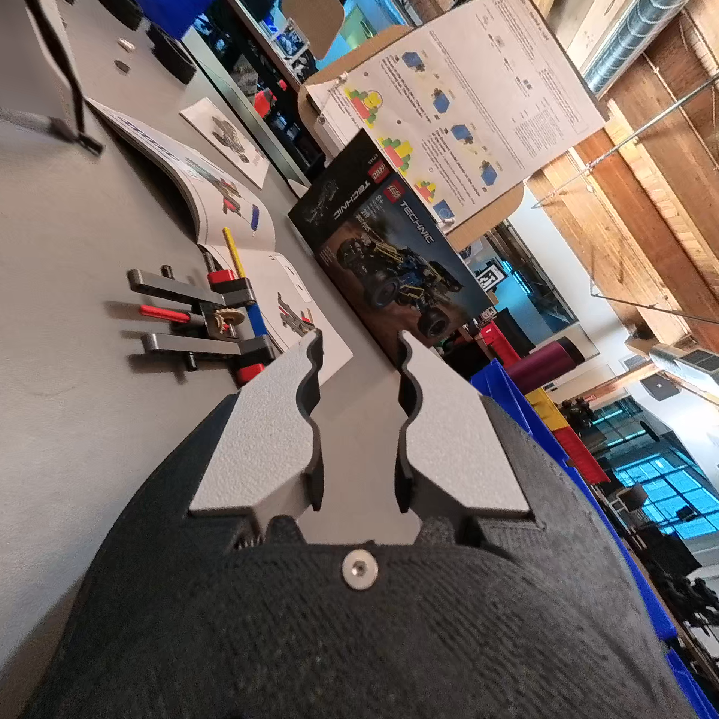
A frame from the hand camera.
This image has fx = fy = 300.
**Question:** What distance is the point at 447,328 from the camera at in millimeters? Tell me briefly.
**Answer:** It's 372 mm away.

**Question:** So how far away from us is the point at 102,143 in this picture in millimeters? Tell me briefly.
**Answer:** 201 mm from the camera.

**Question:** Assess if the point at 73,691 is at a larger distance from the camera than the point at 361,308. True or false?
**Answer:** false

